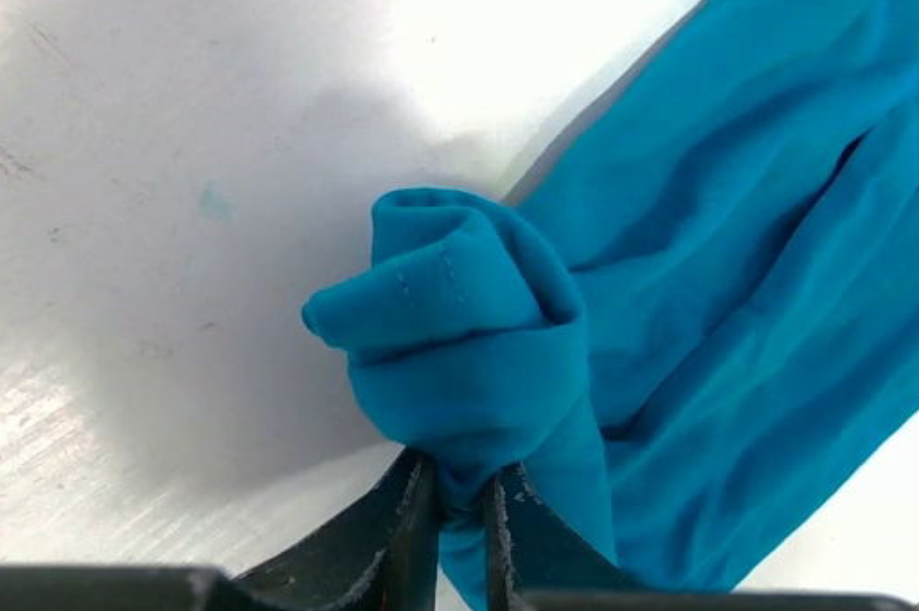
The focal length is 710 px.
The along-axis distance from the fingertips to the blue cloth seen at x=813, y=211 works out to 0.06 m.
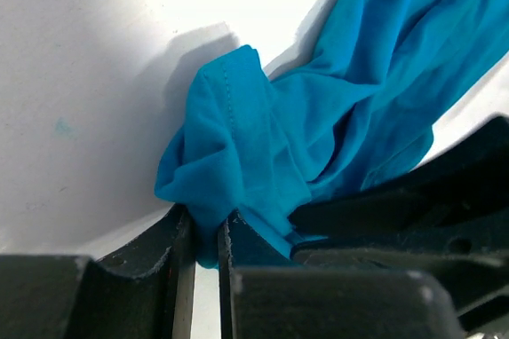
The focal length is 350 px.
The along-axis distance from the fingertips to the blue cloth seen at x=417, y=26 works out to 0.09 m.
